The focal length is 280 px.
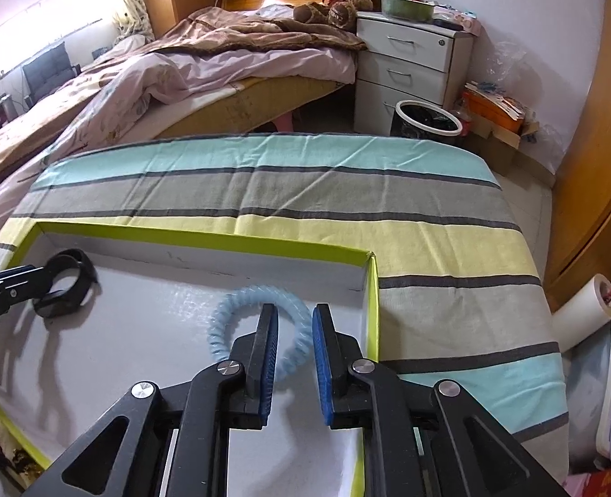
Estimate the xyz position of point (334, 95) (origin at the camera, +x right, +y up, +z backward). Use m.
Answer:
(0.139, 0.701, -1.149)

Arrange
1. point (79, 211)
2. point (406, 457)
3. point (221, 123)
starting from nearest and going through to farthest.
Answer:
1. point (406, 457)
2. point (79, 211)
3. point (221, 123)

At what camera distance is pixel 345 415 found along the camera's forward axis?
6.7cm

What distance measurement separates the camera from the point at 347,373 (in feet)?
0.26

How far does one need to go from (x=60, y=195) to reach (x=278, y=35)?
3.178 feet

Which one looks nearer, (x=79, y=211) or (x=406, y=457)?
(x=406, y=457)

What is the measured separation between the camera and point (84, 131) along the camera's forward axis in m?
0.43

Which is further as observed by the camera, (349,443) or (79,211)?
(79,211)

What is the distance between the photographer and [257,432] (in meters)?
0.11

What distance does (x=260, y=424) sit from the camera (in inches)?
2.61

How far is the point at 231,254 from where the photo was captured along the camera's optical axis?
0.484 feet

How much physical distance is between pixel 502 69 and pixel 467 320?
1.34m

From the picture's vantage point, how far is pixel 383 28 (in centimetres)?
76.8

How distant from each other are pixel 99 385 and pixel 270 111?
3.003 ft

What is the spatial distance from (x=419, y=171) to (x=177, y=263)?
0.657 feet

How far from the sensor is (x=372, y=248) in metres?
0.17

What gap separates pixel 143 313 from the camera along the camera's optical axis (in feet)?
0.47

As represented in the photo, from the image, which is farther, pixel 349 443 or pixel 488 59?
pixel 488 59

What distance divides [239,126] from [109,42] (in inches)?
91.51

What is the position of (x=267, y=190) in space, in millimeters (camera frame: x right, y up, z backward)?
(-29, 44, -210)

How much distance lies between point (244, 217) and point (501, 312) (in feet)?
0.60

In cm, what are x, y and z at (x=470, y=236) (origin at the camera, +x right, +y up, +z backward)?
(11.9, 0.8, -17.6)

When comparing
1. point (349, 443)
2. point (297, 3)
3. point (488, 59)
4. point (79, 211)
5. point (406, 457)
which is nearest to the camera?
point (406, 457)
